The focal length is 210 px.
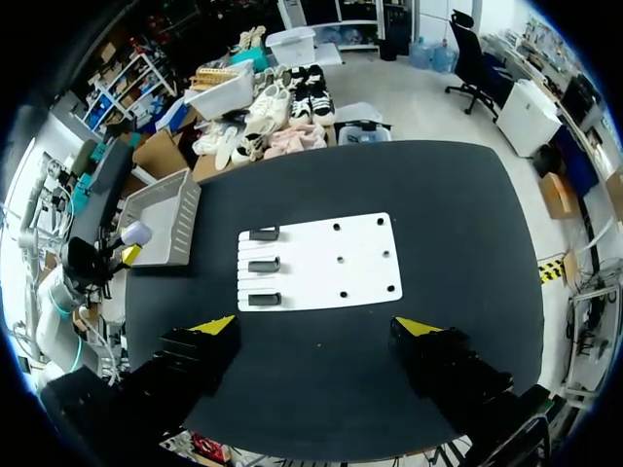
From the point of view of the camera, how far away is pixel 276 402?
0.994ft

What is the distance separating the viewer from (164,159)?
113.7 centimetres

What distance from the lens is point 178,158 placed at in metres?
1.18

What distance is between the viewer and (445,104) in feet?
4.50

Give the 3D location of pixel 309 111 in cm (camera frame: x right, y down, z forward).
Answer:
(-3.0, -58.2, 76.4)

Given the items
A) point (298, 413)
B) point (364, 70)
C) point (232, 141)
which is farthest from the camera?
point (364, 70)

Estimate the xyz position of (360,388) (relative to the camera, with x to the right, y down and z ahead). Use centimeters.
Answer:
(7.8, 25.3, 28.9)

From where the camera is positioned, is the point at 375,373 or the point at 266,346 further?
the point at 266,346

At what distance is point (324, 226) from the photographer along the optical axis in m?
0.38

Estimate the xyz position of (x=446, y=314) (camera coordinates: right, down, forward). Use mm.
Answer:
(232, 126, 297)

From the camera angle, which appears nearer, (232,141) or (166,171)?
(232,141)

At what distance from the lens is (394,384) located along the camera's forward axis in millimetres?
279

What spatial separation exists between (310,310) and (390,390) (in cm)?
21.2

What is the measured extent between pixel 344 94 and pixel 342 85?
0.22m

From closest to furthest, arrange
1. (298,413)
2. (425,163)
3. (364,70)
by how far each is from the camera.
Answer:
(298,413), (425,163), (364,70)

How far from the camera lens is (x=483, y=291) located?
29.1 cm

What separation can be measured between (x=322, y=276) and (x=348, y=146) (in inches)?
11.96

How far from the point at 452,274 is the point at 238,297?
0.41m

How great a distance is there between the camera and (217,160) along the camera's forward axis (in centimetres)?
82.5

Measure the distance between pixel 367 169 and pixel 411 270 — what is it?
22.7 cm

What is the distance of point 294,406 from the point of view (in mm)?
296

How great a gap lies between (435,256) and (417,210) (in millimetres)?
96

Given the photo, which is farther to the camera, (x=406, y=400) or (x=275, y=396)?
(x=275, y=396)
